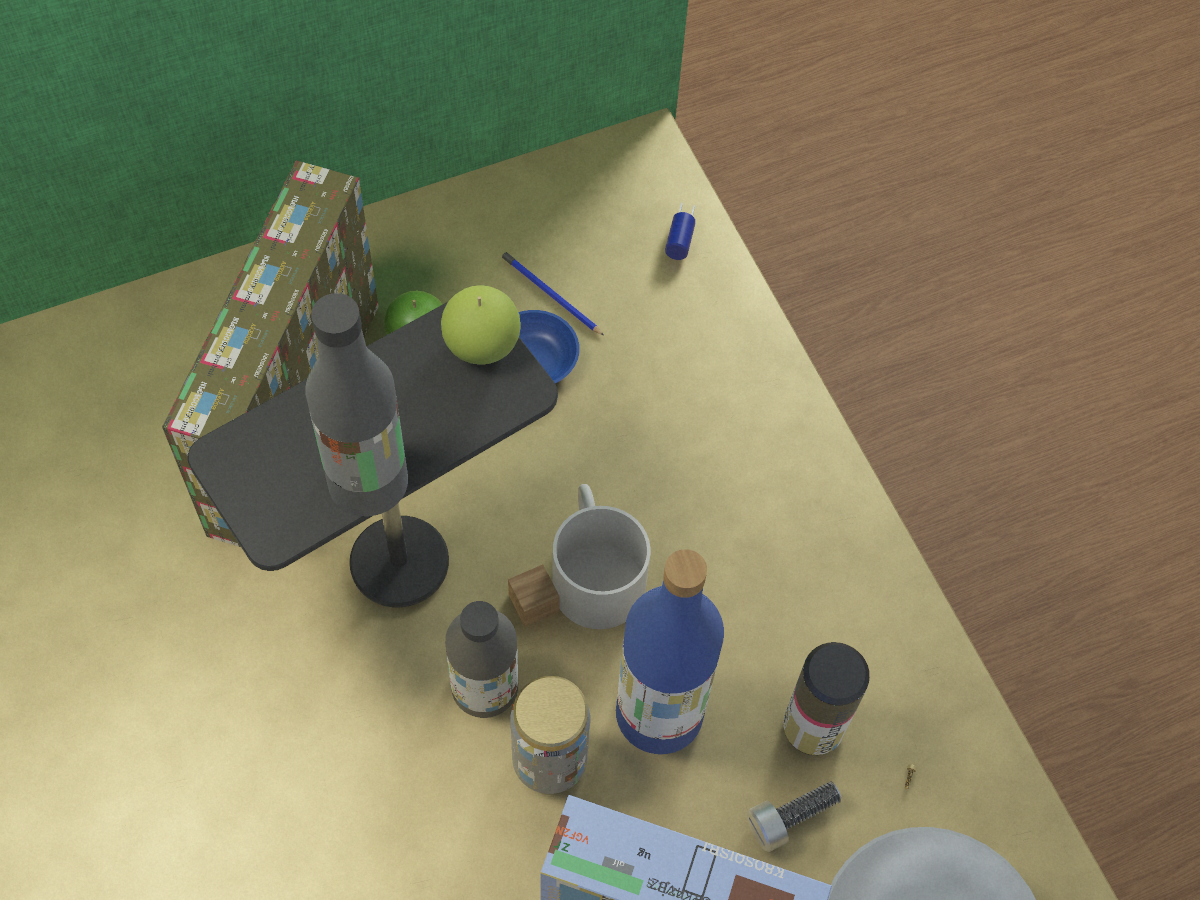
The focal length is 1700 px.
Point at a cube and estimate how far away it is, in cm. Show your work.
Position in the image: (533, 595)
Endpoints: (523, 573), (544, 616)
Span in pixels = √((544 − 523)² + (616 − 573)²) = 48 px
Real span ≈ 4.2 cm
Distance from the camera = focal length × real span ÷ span in pixels = 1700 × 4.2 ÷ 48 = 148.8 cm
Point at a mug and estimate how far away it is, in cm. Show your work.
Position in the image: (599, 563)
Endpoints: (572, 620), (625, 512)
Span in pixels = √((625 − 572)² + (620 − 512)²) = 120 px
Real span ≈ 10.5 cm
Distance from the camera = focal length × real span ÷ span in pixels = 1700 × 10.5 ÷ 120 = 148.8 cm
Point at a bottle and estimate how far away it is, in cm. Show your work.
Position in the image: (482, 660)
Endpoints: (448, 661), (517, 657)
Span in pixels = √((517 − 448)² + (661 − 657)²) = 69 px
Real span ≈ 5.5 cm
Distance from the camera = focal length × real span ÷ span in pixels = 1700 × 5.5 ÷ 69 = 135.5 cm
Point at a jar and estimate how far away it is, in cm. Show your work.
Position in the image: (550, 734)
Endpoints: (511, 735), (588, 735)
Span in pixels = 588 − 511 = 77 px
Real span ≈ 6.1 cm
Distance from the camera = focal length × real span ÷ span in pixels = 1700 × 6.1 ÷ 77 = 134.7 cm
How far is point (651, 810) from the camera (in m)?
1.425
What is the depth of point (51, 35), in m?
1.355
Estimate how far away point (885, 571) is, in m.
1.536
